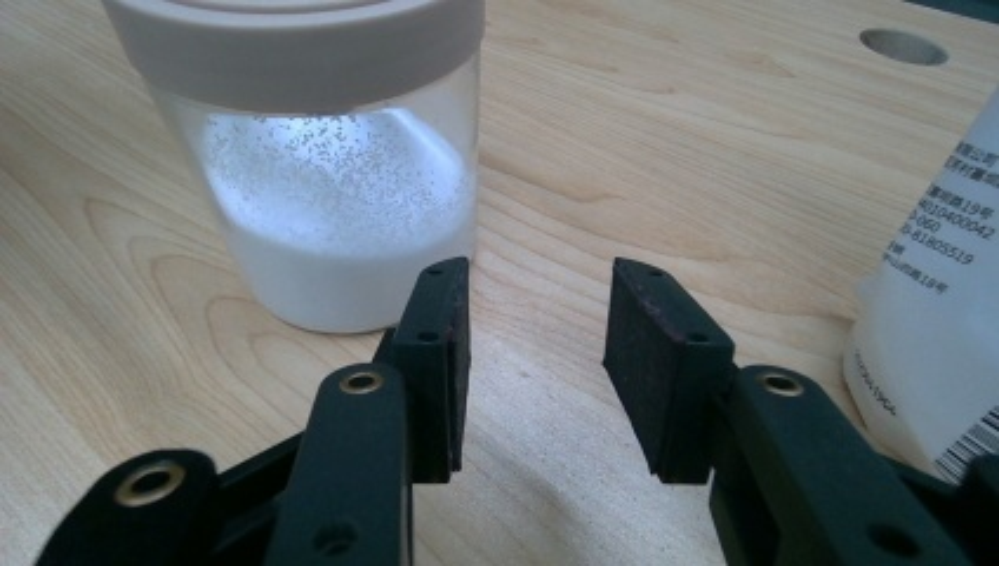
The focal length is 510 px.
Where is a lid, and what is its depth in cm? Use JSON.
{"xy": [255, 55], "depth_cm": 8.7}
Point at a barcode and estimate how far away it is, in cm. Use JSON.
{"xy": [971, 442], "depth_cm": 11.1}
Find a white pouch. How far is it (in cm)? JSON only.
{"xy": [920, 357], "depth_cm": 11.5}
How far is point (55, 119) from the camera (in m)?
0.219
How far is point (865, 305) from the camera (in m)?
0.128
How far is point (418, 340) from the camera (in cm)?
7.5
